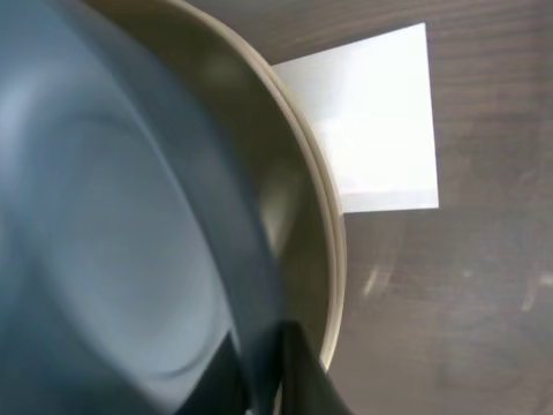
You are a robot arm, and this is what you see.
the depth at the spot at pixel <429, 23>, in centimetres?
roughly 14.8 cm
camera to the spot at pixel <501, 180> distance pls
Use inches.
roughly 5.7 in
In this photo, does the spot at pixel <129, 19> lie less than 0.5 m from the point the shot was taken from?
yep
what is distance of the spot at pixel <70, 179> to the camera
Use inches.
roughly 6.3 in
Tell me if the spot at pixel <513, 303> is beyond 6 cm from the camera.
yep
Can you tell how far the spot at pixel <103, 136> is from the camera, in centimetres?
roughly 15.1 cm
